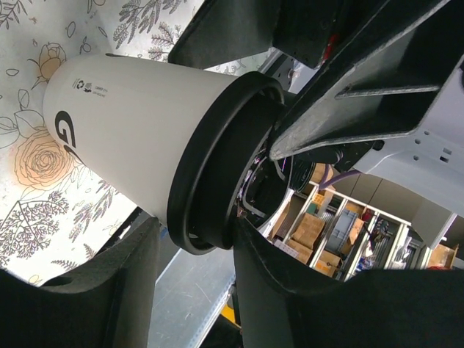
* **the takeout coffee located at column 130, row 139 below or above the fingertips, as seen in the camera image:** above
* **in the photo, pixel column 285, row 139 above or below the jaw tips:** above
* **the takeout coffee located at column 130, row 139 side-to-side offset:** left by 0.027 meters
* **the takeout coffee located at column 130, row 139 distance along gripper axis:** 0.015 meters
